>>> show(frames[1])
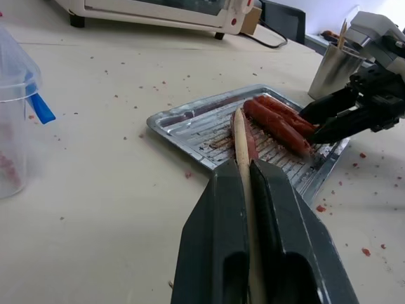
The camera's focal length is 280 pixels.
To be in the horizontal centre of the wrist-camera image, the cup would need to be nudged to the left.
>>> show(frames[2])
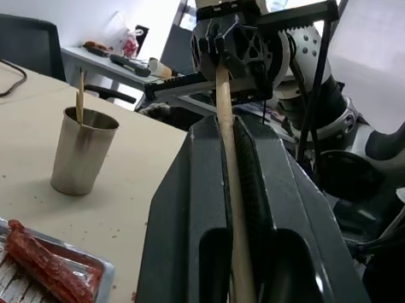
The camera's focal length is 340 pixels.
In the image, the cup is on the left.
